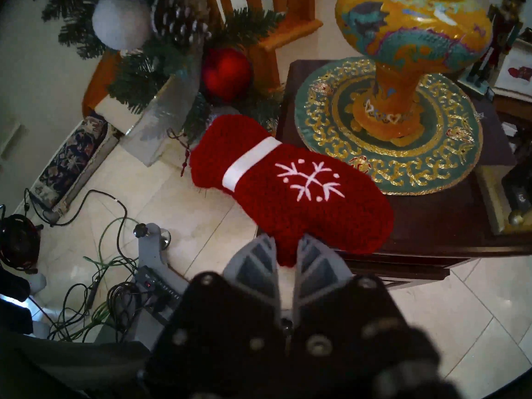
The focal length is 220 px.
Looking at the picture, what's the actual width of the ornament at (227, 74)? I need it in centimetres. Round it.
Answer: I'd put it at 7 centimetres.
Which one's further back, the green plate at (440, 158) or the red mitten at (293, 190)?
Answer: That's the green plate.
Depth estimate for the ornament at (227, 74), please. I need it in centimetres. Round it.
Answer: Somewhere near 30 centimetres.
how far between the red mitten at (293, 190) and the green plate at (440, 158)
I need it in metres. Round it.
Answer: About 0.23 metres, straight-line.
